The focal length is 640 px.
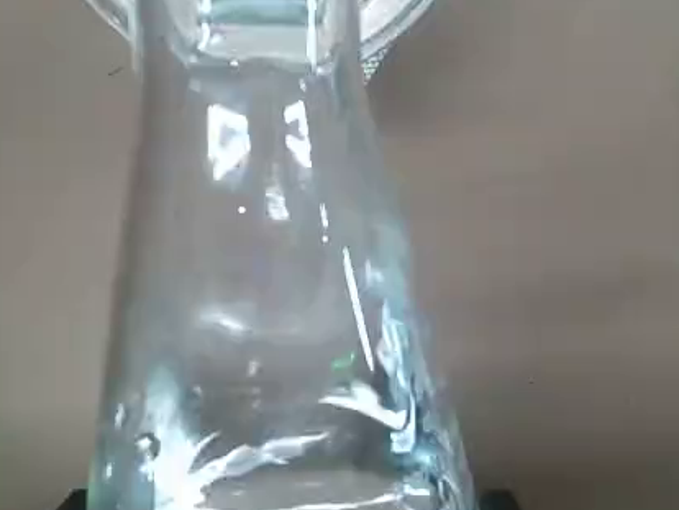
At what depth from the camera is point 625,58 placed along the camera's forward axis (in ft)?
1.27

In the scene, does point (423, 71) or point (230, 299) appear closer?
point (230, 299)

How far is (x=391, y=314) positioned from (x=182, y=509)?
260 mm

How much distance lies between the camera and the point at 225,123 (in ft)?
1.13

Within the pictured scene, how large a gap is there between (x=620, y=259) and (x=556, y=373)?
10.0cm

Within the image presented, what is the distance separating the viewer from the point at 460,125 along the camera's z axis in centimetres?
40.0

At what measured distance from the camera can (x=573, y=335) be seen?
18.58 inches

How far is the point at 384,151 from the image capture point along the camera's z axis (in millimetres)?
404

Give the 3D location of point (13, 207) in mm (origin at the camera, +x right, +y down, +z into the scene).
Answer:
(-210, -31, 406)

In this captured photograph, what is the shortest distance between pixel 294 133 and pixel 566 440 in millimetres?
343

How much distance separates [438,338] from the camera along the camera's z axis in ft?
1.53

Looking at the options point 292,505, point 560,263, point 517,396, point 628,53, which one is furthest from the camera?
point 517,396

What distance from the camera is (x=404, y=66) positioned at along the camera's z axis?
1.254ft

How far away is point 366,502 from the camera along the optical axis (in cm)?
21.0

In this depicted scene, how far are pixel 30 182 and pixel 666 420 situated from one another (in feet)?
1.67

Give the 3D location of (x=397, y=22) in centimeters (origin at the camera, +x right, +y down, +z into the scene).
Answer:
(3.3, -13.3, 36.6)

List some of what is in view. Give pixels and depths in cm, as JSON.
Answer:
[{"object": "conical flask", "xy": [274, 323], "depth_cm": 36.0}]

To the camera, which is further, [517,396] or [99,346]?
[517,396]
